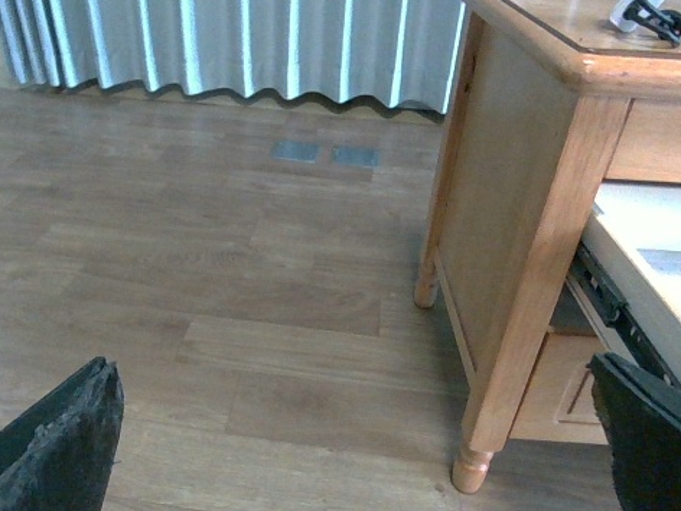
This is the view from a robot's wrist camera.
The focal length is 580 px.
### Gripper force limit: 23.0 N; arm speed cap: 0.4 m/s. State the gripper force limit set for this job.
The gripper force limit is 23.0 N.

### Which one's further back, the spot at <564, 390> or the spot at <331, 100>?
The spot at <331, 100>.

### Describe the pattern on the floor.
The floor has a wood-grain plank pattern.

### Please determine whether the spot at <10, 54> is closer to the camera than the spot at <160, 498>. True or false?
False.

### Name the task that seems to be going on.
Opening or closing a drawer

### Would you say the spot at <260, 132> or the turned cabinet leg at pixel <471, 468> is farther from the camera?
The spot at <260, 132>.

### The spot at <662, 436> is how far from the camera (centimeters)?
~8.4 centimetres.

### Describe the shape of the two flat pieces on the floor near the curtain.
They are flat and roughly rectangular.

